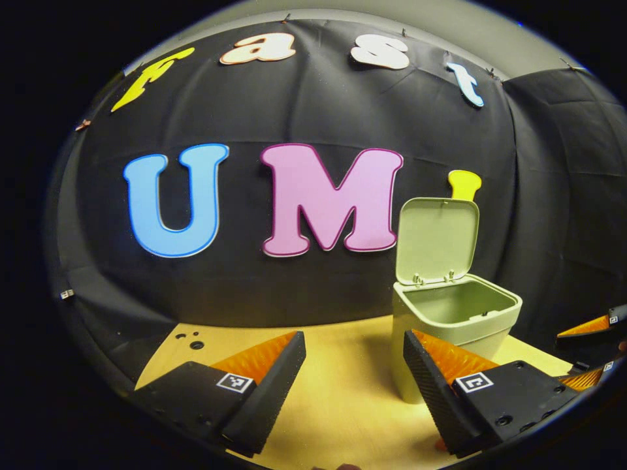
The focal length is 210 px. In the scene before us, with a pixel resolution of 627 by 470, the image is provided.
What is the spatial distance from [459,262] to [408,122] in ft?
1.491

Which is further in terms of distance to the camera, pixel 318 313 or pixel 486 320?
pixel 318 313

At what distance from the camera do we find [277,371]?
8.7cm

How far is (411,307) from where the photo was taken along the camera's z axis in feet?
0.890

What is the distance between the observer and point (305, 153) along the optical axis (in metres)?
0.444

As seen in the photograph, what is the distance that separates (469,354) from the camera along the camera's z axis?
77mm

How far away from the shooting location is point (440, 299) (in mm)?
381

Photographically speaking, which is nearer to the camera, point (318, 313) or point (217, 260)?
point (217, 260)

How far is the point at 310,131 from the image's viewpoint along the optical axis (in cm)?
43.7

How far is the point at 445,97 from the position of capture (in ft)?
1.476

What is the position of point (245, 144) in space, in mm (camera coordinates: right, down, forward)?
(-164, -234, 425)

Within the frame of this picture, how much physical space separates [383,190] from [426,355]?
0.472m

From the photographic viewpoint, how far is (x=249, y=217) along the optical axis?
18.63 inches

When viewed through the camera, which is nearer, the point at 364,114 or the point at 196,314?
the point at 364,114

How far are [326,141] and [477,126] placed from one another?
0.598 meters

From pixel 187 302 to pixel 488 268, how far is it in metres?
1.159

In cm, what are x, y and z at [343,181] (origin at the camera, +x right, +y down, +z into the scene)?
(6.9, -14.4, 47.8)

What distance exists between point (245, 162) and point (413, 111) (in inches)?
19.29

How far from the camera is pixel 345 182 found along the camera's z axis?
18.81 inches

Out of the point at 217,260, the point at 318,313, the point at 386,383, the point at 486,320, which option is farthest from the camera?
the point at 318,313

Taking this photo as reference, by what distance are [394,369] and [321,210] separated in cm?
46.5

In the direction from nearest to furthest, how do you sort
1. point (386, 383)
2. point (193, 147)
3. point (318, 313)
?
point (386, 383), point (193, 147), point (318, 313)

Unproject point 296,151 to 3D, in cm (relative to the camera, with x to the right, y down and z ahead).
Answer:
(-4.4, -21.3, 44.1)
